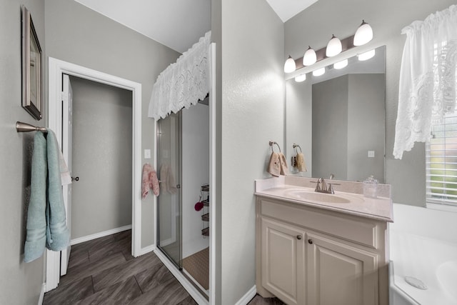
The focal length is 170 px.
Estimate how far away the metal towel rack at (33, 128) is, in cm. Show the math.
Edge pixels: (15, 128), (46, 128)
Physical size ≈ 15.0 cm
Apparent size = 46 - 15 = 31 px
Depth = focal length · physical size / apparent size = 170 · 15.0 / 31 = 82.3 cm
